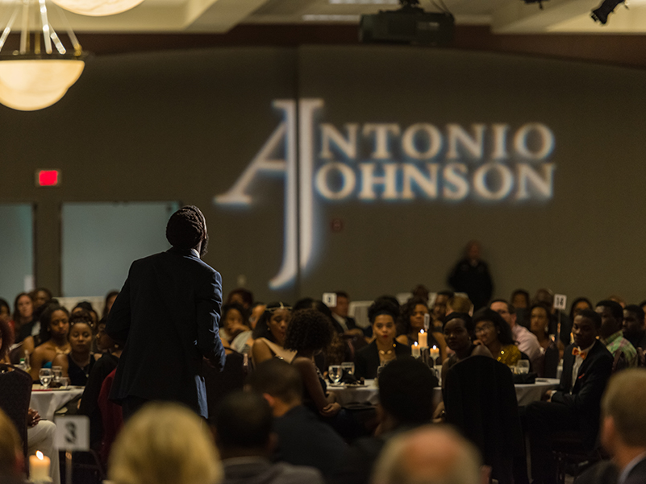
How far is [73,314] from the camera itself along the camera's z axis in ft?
41.4

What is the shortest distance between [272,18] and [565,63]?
14.3ft

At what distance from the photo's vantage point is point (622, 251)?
2380 cm

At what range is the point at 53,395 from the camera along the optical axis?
35.1ft

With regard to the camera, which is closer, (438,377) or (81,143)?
(438,377)

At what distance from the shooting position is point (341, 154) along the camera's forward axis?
893 inches

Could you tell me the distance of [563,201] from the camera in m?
23.5

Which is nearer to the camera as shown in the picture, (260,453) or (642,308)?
(260,453)

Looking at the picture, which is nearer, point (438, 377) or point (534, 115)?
point (438, 377)

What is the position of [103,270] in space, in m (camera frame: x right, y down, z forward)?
(-2.98, 0.39, 22.42)

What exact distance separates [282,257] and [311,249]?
421 mm

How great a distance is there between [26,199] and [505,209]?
664cm

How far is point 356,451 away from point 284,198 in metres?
18.0

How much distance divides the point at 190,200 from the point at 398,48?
3570mm

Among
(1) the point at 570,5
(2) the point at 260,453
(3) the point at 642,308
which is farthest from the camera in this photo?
(1) the point at 570,5

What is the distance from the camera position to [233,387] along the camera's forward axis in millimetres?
10450

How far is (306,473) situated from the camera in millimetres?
4536

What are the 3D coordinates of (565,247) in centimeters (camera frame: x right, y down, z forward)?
(346, 8, 2359)

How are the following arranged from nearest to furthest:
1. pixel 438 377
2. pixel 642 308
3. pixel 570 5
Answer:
pixel 438 377 < pixel 642 308 < pixel 570 5

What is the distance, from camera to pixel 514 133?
914 inches

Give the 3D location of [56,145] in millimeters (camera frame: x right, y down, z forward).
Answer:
(-3550, -1291, 22036)

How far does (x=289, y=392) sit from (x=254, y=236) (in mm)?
17003

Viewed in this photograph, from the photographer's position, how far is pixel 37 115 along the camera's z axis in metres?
22.0
